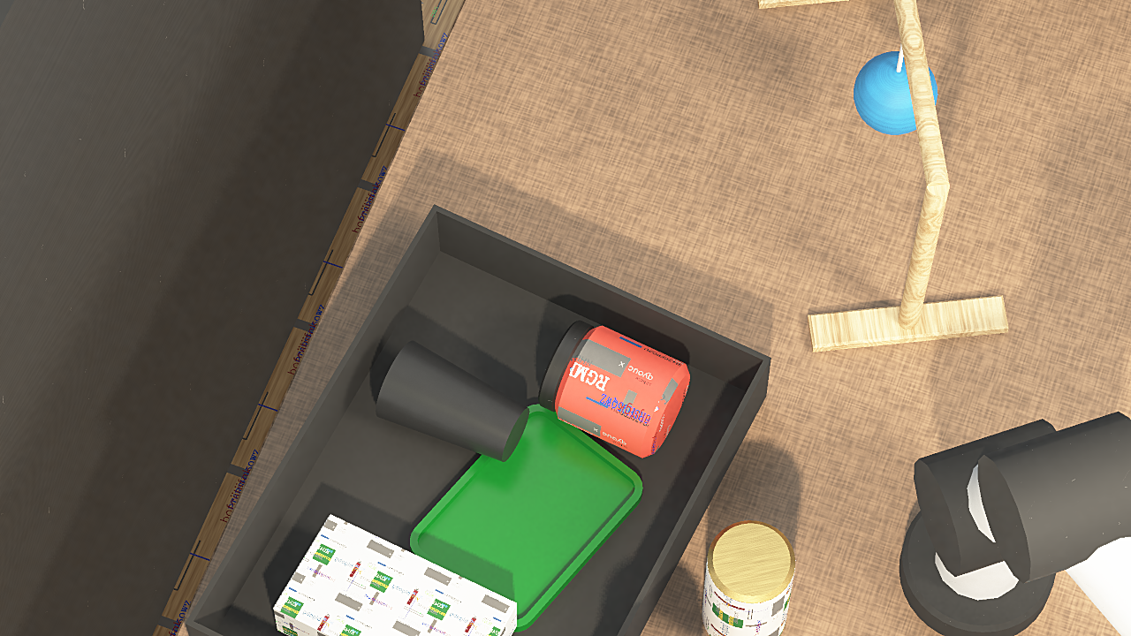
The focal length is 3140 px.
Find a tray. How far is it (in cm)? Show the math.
Pixel: (530, 515)
Edges: (470, 580), (593, 440)
Apparent span = sqrt((593 - 470)^2 + (580 - 440)^2) = 186 px
Physical span ≈ 15.0 cm
Distance = focal length * physical span / apparent span = 3140 * 15.0 / 186 = 253.2 cm
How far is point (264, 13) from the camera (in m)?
2.967
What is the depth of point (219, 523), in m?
3.376
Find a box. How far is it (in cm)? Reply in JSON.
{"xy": [383, 593], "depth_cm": 240.4}
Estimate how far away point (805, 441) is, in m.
2.518
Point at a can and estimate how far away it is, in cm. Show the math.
Pixel: (747, 581)
Edges: (705, 575), (792, 584)
Apparent span = sqrt((792 - 705)^2 + (584 - 575)^2) = 87 px
Physical span ≈ 6.5 cm
Distance = focal length * physical span / apparent span = 3140 * 6.5 / 87 = 234.6 cm
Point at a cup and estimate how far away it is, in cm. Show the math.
Pixel: (450, 404)
Edges: (387, 374), (518, 440)
Apparent span = sqrt((518 - 387)^2 + (440 - 374)^2) = 147 px
Physical span ≈ 11.5 cm
Distance = focal length * physical span / apparent span = 3140 * 11.5 / 147 = 245.6 cm
